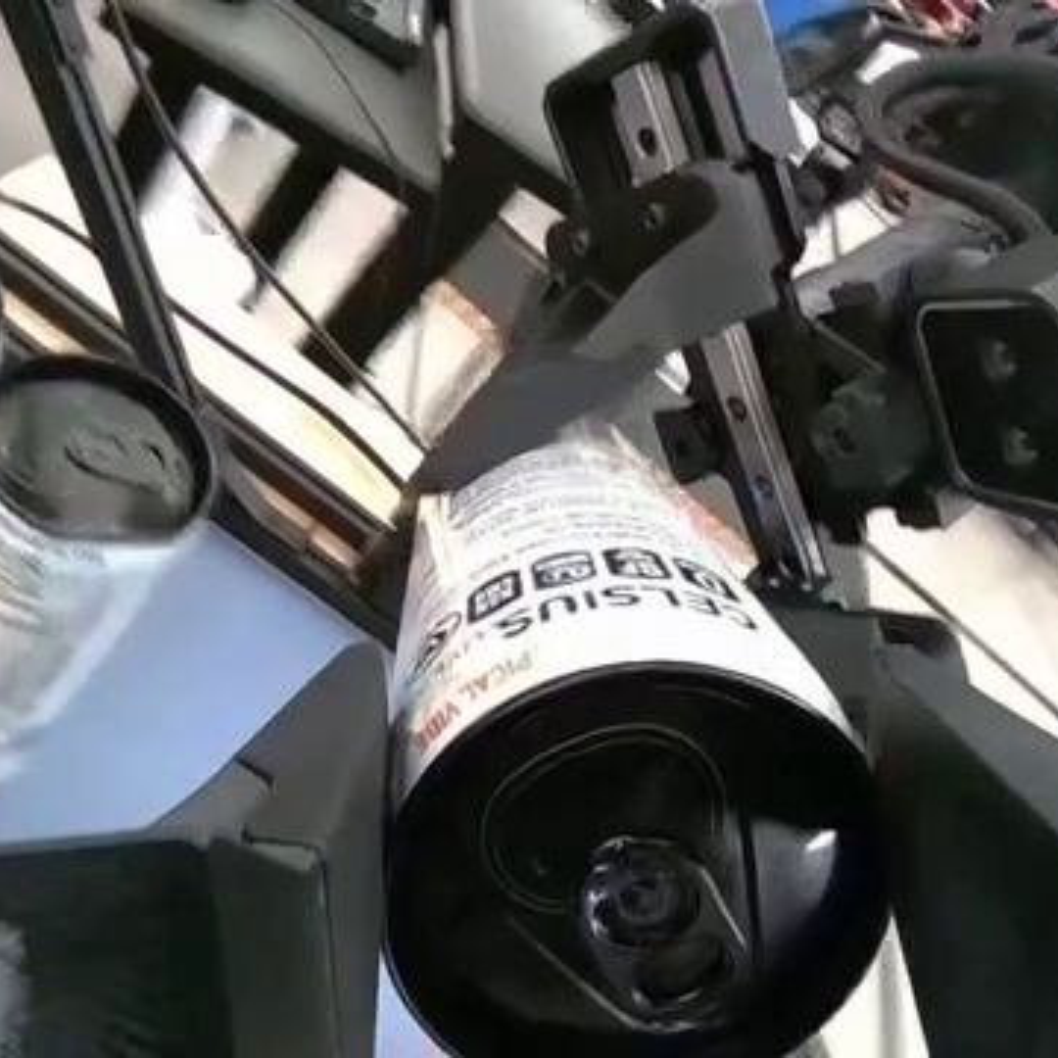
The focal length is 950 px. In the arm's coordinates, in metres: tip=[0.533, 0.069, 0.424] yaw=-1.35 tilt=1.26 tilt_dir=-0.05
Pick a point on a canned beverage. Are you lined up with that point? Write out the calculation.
Canned beverage: pixel (72, 486)
Where the gripper would land if it went straight down: (641, 693)
Offset right in the image ≈ -0.059 m
Offset up in the image ≈ 0.089 m
Image right, in the arm's axes = (cos(yaw), sin(yaw)) = (cos(-1.35), sin(-1.35)) = (0.219, -0.976)
Image up, in the arm's axes = (-sin(yaw), cos(yaw)) = (0.976, 0.219)
Move = offset right × image right + offset up × image up = -0.059 × (0.219, -0.976) + 0.089 × (0.976, 0.219) = (0.074, 0.077) m
Goal = tip + move = (0.533, 0.069) + (0.074, 0.077) = (0.607, 0.146) m
Distance to move = √(0.074² + 0.077²) = 0.107 m
Lined up (within 0.02 m)? 0.107 ≥ 0.02, so no
